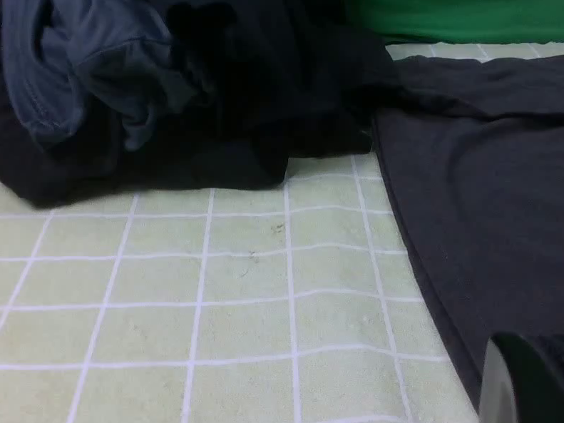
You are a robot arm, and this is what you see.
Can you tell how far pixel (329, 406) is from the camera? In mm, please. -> Around 276 millimeters.
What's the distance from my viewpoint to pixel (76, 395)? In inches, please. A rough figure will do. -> Roughly 11 inches from the viewpoint.
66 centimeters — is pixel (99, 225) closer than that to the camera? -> Yep.
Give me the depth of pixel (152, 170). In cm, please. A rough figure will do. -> Depth: 41 centimeters.
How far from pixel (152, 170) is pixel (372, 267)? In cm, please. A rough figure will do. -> It comes to 15 centimeters.
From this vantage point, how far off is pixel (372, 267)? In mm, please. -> Roughly 354 millimeters.
